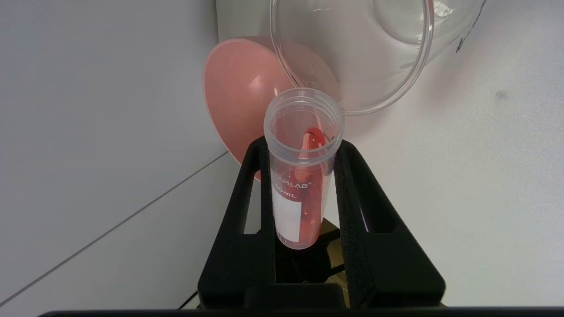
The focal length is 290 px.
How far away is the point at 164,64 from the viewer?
309 millimetres

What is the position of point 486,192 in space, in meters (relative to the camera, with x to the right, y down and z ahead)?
(0.167, 0.029, 0.226)

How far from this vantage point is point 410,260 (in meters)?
0.069

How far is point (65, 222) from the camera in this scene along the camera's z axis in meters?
0.311

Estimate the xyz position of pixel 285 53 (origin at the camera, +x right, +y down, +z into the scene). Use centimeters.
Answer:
(0.3, -5.7, 15.6)

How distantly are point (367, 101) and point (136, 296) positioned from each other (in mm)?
495

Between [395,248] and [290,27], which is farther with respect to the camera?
[290,27]

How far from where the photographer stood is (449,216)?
10.29 inches

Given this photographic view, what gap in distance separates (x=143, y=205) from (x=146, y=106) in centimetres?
15.2

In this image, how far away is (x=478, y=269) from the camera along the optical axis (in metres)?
0.270

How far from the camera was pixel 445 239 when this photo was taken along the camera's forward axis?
278 millimetres

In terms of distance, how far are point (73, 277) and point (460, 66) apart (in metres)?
0.468

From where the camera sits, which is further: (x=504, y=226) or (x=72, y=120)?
(x=72, y=120)

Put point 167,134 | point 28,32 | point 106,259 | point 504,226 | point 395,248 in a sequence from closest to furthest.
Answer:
point 395,248 < point 28,32 < point 504,226 < point 167,134 < point 106,259

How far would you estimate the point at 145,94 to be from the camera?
0.309 metres

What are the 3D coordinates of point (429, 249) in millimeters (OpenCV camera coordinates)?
(159, 99, 298)

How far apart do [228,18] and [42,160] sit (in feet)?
0.770

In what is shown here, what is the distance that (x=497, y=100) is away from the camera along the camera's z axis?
7.44 inches

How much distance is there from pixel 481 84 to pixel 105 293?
20.45 inches

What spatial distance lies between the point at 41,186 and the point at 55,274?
5.16 inches

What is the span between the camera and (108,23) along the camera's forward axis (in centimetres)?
24.5

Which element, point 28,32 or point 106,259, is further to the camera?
point 106,259

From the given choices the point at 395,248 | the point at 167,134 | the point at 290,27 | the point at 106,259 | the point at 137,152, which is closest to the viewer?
the point at 395,248
